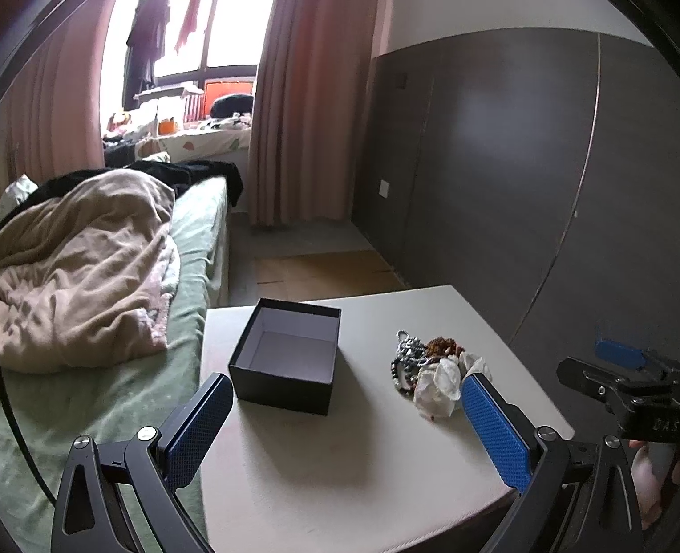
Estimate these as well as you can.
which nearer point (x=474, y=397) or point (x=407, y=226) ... point (x=474, y=397)
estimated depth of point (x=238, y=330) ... 35.6 cm
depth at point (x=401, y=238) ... 130.9 cm
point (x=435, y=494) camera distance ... 18.9 cm
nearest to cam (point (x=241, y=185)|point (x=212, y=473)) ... point (x=212, y=473)
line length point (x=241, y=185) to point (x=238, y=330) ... 114.0 cm
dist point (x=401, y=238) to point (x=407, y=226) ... 7.7 cm
